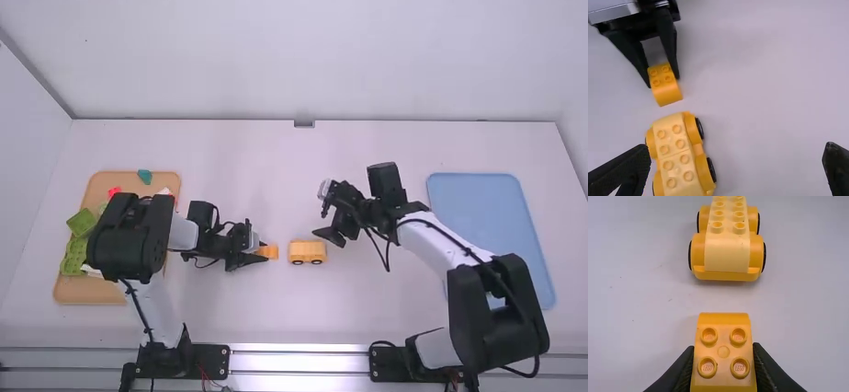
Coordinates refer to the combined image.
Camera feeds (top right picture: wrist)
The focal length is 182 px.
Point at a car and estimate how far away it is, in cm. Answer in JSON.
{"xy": [679, 157], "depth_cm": 17.5}
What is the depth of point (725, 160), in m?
0.212
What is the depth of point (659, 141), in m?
0.182
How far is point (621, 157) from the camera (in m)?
0.076
